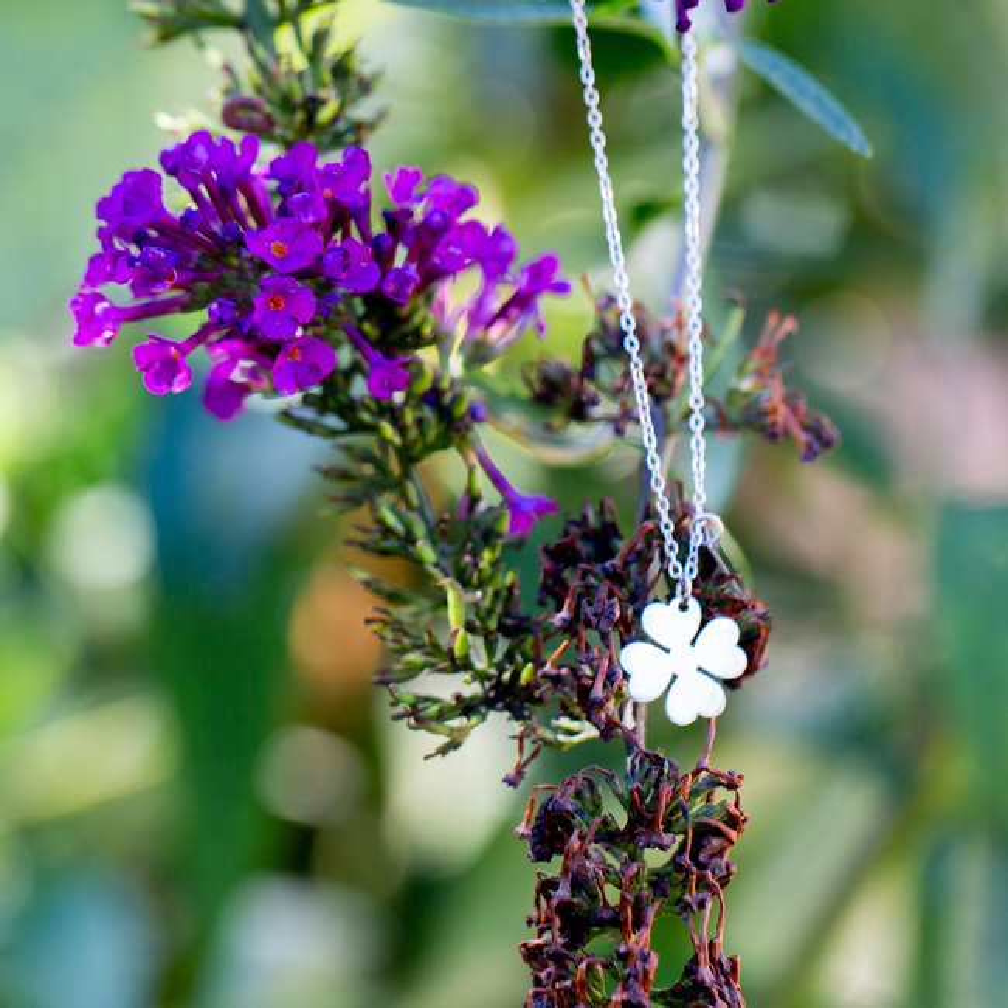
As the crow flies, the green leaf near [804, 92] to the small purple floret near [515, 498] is 6 centimeters.
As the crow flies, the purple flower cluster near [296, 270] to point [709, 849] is 7 centimeters.
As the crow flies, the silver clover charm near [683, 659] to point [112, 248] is 7 centimeters.
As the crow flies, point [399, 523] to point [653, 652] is 3 centimeters.
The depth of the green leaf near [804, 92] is 21 centimeters.
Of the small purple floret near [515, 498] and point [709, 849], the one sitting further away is the small purple floret near [515, 498].
